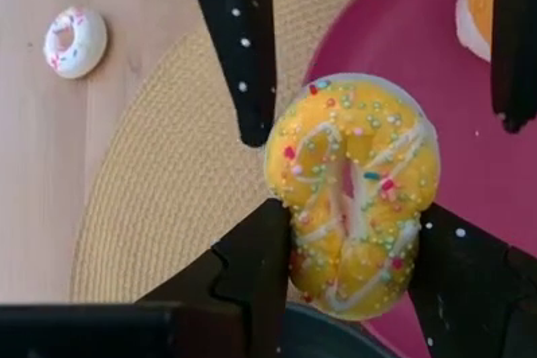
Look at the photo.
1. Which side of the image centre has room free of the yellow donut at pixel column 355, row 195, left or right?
left
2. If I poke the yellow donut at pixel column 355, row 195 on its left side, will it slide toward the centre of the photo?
no
